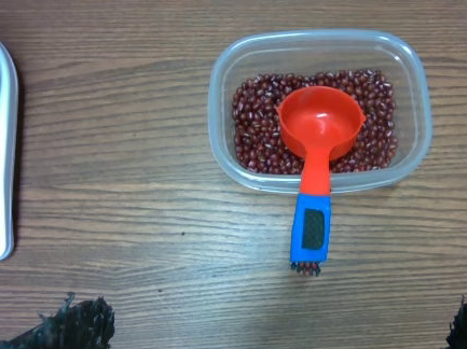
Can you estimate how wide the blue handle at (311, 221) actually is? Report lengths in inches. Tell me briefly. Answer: Around 0.9 inches across.
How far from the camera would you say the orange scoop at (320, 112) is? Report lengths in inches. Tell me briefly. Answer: Estimated at 11.6 inches.
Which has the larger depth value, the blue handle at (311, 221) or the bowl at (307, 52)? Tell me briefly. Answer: The bowl, it's more distant.
